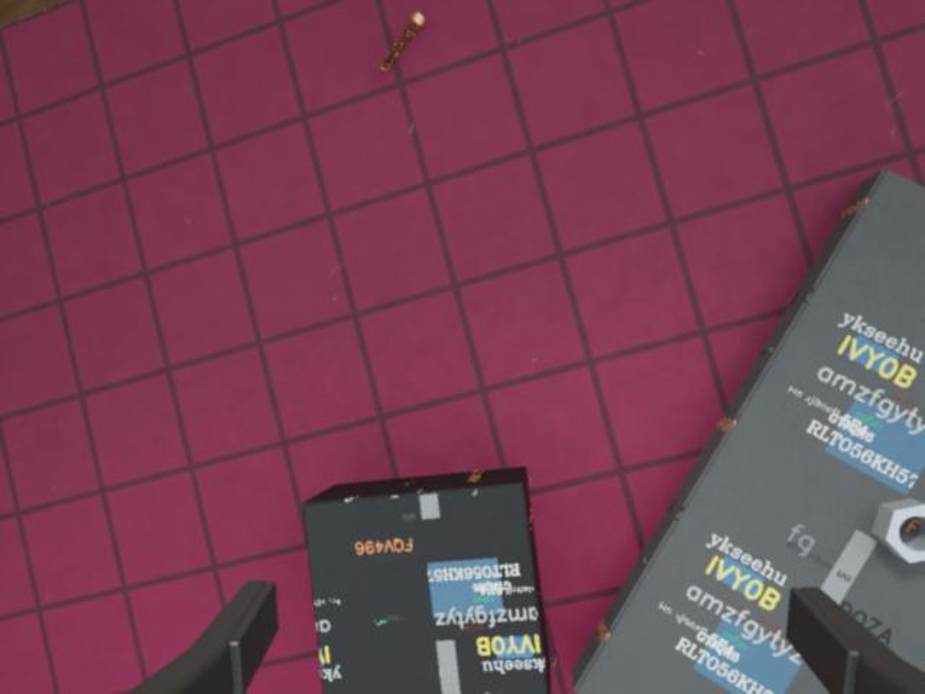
Looking down the gripper's axis, how far ahead of the tips is the book?
Options: 80 mm | 48 mm
Answer: 80 mm
Looking down the gripper's axis, how far ahead of the tips is the box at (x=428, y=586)?
Options: 70 mm | 152 mm
Answer: 70 mm
Looking down the gripper's axis, how far ahead of the tips is the bolt?
Options: 65 mm | 282 mm | 136 mm | 585 mm
Answer: 136 mm
Looking down the gripper's axis, how far ahead of the tips is the nut?
Options: 67 mm | 139 mm | 32 mm | 287 mm
Answer: 67 mm
Looking down the gripper's axis, how far ahead of the tips is pixel (x=145, y=52)?
Options: 315 mm | 154 mm
Answer: 154 mm
Looking down the gripper's axis, how far ahead of the tips is pixel (x=364, y=101)?
Options: 138 mm | 95 mm
Answer: 138 mm
How far from the tips of my gripper is pixel (x=791, y=470)?
Options: 242 mm | 123 mm | 31 mm | 62 mm
Answer: 123 mm
Sideways adjustment for the nut?
Options: right by 116 mm | left by 116 mm
Answer: right by 116 mm
